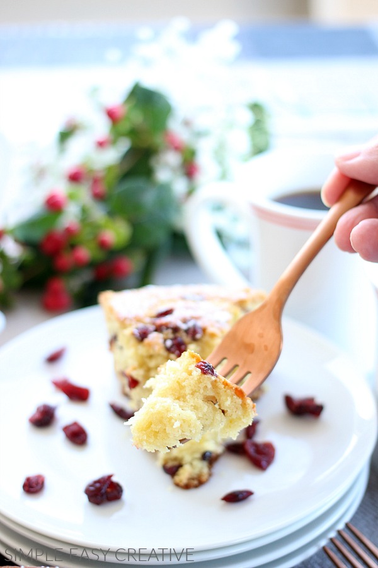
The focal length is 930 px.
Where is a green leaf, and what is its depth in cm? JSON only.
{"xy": [145, 209], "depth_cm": 57.9}
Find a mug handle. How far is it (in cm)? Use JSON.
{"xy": [208, 234], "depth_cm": 55.2}
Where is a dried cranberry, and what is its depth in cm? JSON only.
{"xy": [72, 389], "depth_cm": 46.6}
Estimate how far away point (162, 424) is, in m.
0.374
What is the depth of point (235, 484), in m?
0.419
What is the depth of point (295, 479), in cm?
41.6
